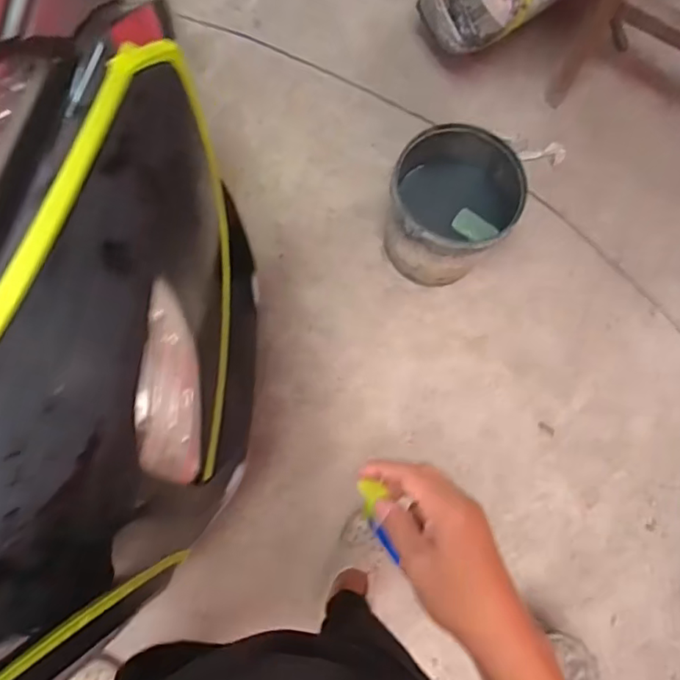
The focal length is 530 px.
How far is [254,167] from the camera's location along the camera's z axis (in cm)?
158.0

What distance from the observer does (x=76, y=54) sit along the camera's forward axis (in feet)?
1.56

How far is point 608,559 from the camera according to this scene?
1.35 metres

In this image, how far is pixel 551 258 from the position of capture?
147.6cm

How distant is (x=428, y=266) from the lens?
1.32 meters

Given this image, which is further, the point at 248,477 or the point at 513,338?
the point at 513,338

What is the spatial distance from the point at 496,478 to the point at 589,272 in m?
0.62

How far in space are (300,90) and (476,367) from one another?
3.260 ft

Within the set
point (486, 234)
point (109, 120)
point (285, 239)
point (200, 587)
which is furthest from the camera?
point (285, 239)

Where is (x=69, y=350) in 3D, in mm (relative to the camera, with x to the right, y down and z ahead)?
(-196, 8, 386)

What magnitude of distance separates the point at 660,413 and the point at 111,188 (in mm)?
1428

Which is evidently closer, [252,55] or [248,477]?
[248,477]

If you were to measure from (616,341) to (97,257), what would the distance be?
137.8 centimetres

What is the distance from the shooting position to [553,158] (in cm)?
156.9

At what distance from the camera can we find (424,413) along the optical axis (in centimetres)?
133.1

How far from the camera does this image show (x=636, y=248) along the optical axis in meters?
1.54

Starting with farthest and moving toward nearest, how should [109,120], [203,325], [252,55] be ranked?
1. [252,55]
2. [203,325]
3. [109,120]

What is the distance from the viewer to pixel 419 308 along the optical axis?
1.42 meters

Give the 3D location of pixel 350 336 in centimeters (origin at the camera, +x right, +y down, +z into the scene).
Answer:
(2.8, -0.9, 139.4)

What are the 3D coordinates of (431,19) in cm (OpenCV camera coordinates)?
(24.2, -84.9, 140.7)

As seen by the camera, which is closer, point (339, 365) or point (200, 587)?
point (200, 587)

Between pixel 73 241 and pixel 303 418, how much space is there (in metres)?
1.00

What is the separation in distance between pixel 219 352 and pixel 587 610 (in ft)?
3.49
